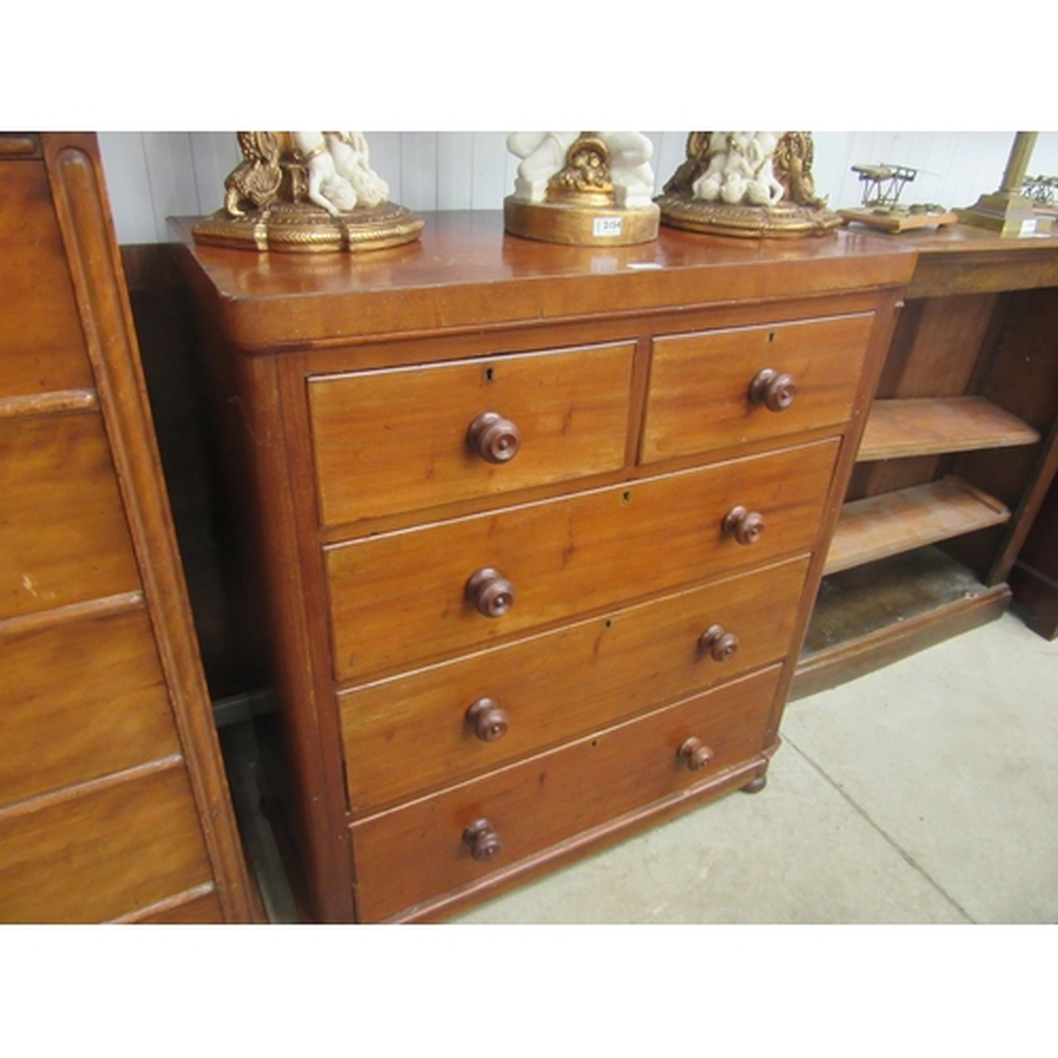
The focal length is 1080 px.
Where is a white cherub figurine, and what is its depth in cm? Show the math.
Pixel: (557, 149)
Opposite edges: (508, 149), (652, 170)
Size in the image = √((652 − 508)² + (170 − 149)²) = 146 px
True size ≈ 22.6 cm
Distance from the camera = focal length × true size / size in the image = 1080 × 22.6 / 146 = 167.2 cm
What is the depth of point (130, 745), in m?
1.422
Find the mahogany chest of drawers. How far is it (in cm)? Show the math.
Pixel: (525, 532)
Opposite edges: (297, 868), (735, 240)
Size in the image = √((735 − 297)² + (868 − 240)²) = 766 px
True size ≈ 113.7 cm
Distance from the camera = focal length × true size / size in the image = 1080 × 113.7 / 766 = 160.3 cm
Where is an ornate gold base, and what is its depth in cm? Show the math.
Pixel: (312, 229)
Opposite edges: (195, 231), (422, 227)
Size in the image = √((422 − 195)² + (231 − 227)²) = 227 px
True size ≈ 30.7 cm
Distance from the camera = focal length × true size / size in the image = 1080 × 30.7 / 227 = 146.1 cm
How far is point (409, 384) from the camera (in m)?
1.365
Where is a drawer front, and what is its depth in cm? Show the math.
Pixel: (566, 555)
Opposite edges: (333, 618), (828, 487)
Size in the image = √((828 − 333)² + (618 − 487)²) = 512 px
True size ≈ 77.2 cm
Distance from the camera = focal length × true size / size in the image = 1080 × 77.2 / 512 = 162.8 cm
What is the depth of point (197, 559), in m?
2.063
